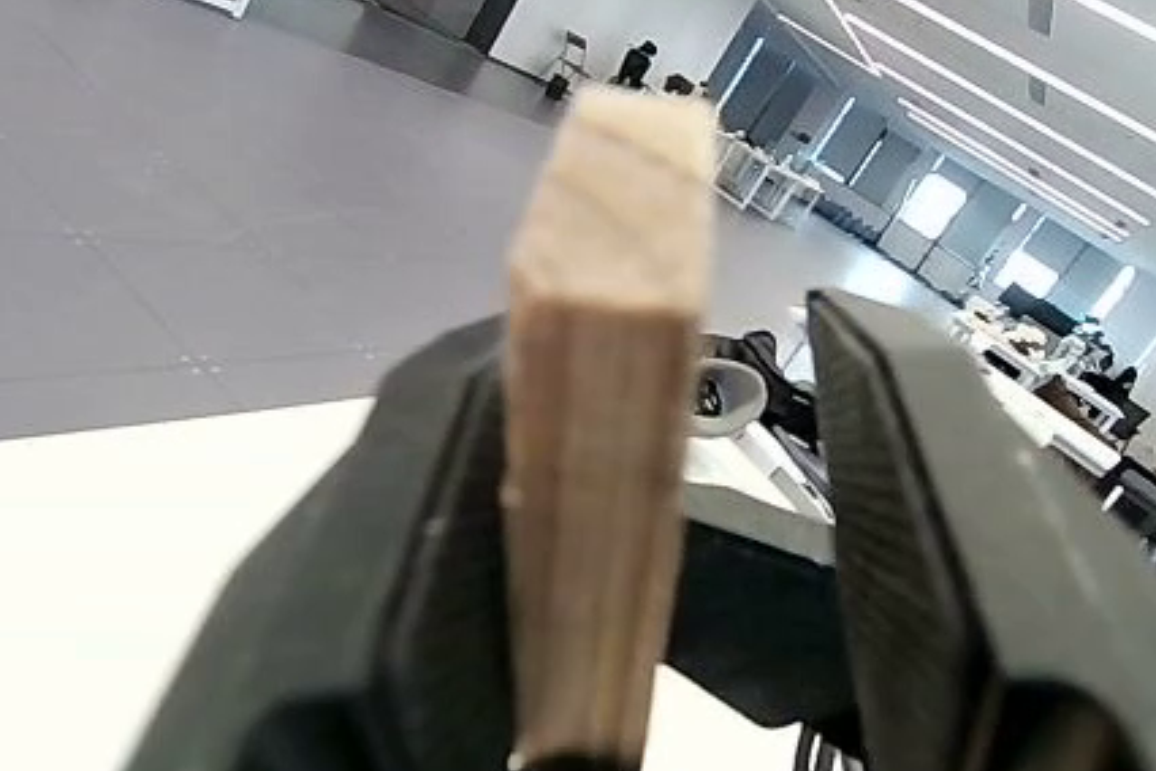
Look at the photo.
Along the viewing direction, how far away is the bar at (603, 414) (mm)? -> 72 millimetres, roughly.
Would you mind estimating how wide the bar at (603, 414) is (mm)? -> Close to 16 millimetres.
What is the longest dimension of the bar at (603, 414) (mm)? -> 71 millimetres or so.
